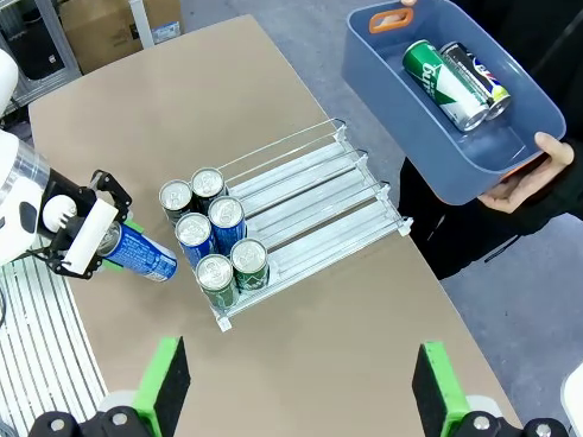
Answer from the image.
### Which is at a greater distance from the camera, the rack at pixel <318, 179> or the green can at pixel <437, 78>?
The rack

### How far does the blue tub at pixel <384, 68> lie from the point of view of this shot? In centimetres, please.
About 47.9 centimetres

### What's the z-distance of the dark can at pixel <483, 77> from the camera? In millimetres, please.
About 506 millimetres

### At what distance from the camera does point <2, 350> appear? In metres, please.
About 0.757 metres

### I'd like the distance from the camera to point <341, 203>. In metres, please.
About 0.781 metres

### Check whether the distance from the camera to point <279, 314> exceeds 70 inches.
Nope

